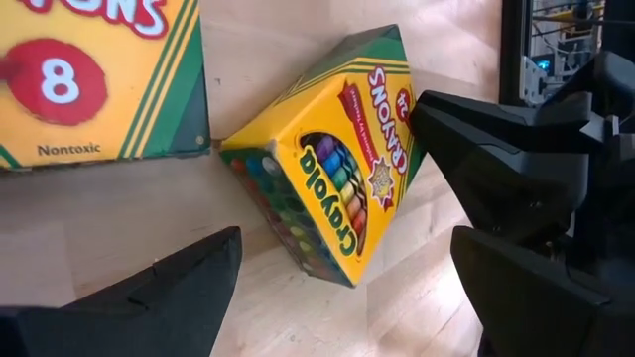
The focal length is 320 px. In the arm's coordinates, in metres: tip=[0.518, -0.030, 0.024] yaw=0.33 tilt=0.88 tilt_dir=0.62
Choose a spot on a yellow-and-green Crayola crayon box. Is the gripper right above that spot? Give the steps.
Yellow-and-green Crayola crayon box: at (324, 157)
Going straight down, the gripper lands at: (319, 230)
Offset right in the image ~ 0.003 m
Offset up in the image ~ 0.027 m
Image right, in the arm's axes = (cos(yaw), sin(yaw)) = (cos(0.33), sin(0.33)) = (0.946, 0.324)
Image up, in the arm's axes = (-sin(yaw), cos(yaw)) = (-0.324, 0.946)
Move = offset right * image right + offset up * image up = 0.003 * (0.946, 0.324) + 0.027 * (-0.324, 0.946) = (-0.006, 0.027) m
New position = tip + move = (0.518, -0.030) + (-0.006, 0.027) = (0.512, -0.003) m
Distance to move = sqrt((-0.006)**2 + 0.027**2) = 0.028 m
Lined up (within 0.02 m)? 0.028 >= 0.02, so no
